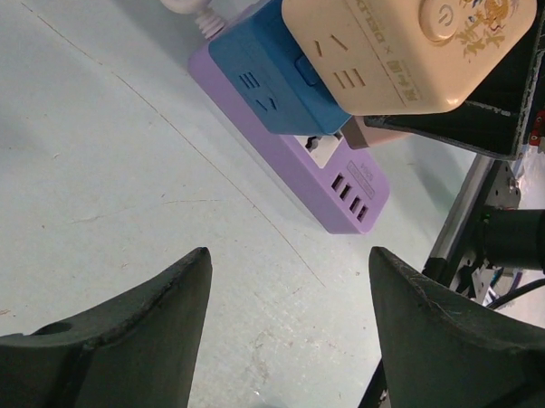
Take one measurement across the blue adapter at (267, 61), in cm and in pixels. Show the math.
True span ≈ 6.0 cm
Opposite edges: (243, 17), (306, 134)
Span in pixels = √((306 - 243)² + (134 - 17)²) = 133 px
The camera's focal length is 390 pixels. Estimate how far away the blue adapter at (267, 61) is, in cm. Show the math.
Distance = focal length × true span / span in pixels = 390 × 6.0 / 133 = 17.6 cm
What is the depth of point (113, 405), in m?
0.07
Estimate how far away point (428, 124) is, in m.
0.20
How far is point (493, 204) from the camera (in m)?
0.43
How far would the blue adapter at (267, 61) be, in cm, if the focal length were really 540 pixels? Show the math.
Distance = focal length × true span / span in pixels = 540 × 6.0 / 133 = 24.4 cm
